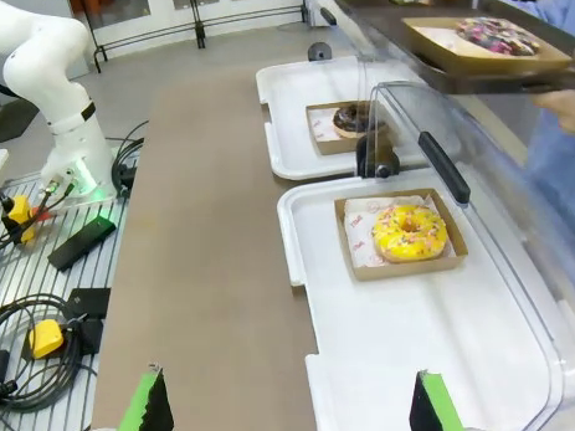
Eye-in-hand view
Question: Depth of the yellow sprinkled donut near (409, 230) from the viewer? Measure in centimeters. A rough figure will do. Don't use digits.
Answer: Fifty-five centimetres.

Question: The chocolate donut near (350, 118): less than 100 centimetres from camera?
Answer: Yes.

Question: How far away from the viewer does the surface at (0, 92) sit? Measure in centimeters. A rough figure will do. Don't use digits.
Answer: Three hundred fifty-nine centimetres.

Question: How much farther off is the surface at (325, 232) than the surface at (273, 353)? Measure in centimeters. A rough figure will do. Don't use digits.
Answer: Thirteen centimetres.

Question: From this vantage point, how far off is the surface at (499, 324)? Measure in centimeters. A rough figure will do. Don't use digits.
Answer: Forty-five centimetres.

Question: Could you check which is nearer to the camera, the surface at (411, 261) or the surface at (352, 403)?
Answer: The surface at (352, 403).

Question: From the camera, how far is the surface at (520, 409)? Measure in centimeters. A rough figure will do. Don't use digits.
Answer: Thirty-seven centimetres.

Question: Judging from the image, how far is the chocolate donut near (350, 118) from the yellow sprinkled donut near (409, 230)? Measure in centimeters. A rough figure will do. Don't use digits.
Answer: Thirty centimetres.

